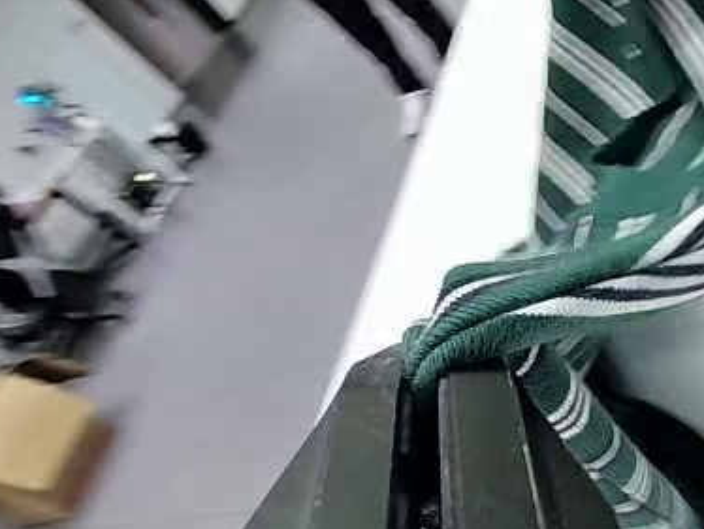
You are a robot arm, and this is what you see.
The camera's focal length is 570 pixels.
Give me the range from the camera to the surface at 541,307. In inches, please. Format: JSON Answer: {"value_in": 3.3}
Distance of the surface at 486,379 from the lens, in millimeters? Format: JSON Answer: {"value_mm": 75}
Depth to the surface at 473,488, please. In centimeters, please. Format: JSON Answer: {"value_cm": 5.9}
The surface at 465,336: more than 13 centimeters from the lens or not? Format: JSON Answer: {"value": false}
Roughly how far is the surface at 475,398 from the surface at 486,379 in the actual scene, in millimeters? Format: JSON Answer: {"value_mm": 5}
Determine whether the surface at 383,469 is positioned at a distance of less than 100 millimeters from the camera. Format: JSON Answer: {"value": true}
